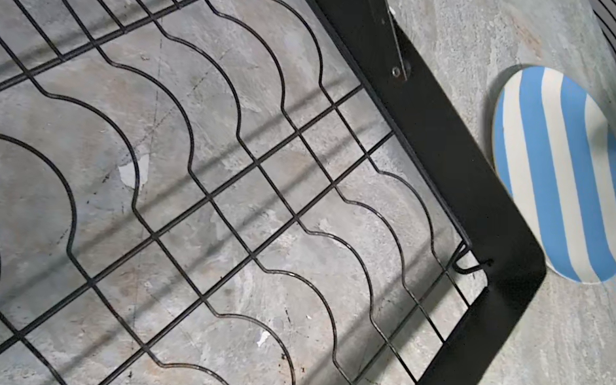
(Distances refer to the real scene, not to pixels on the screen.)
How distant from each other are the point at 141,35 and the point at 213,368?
174 millimetres

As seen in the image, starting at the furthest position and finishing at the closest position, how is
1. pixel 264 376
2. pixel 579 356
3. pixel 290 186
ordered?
pixel 579 356 → pixel 290 186 → pixel 264 376

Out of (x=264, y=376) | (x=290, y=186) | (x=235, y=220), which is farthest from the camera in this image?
(x=290, y=186)

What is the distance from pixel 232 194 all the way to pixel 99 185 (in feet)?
0.220

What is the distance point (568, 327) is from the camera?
0.361 metres

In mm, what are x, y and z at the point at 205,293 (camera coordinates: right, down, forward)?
(-54, 52, 233)

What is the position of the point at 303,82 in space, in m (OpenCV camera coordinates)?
(-0.002, -0.063, 0.303)

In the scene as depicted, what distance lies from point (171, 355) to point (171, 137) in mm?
110

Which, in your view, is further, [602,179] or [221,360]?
[602,179]

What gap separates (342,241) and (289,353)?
73 millimetres

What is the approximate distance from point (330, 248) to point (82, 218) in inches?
5.35

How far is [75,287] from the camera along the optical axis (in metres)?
0.212

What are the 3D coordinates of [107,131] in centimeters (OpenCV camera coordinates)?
(-10.2, -2.6, 24.1)

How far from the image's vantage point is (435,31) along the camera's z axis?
15.73 inches

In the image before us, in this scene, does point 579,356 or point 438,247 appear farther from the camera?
point 579,356

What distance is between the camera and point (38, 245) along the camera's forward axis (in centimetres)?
21.2

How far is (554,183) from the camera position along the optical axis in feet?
1.353

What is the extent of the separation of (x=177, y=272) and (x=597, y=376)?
36.9cm

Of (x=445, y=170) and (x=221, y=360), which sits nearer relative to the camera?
(x=221, y=360)

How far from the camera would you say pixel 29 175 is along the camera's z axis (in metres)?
0.220

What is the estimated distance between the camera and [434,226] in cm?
32.1

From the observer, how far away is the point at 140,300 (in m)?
0.221

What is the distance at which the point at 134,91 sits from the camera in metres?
0.253
